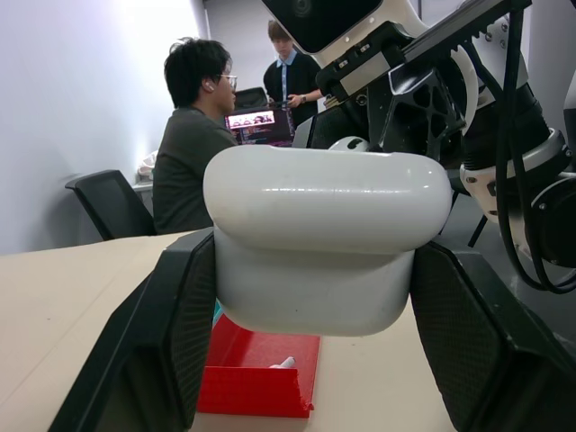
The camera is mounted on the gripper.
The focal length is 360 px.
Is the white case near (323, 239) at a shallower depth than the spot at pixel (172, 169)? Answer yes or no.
Yes.
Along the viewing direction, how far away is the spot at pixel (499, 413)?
63 millimetres.
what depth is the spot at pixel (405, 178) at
76 millimetres.
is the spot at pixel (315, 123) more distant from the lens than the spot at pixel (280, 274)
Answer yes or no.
Yes.
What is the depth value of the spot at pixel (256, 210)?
75 millimetres.
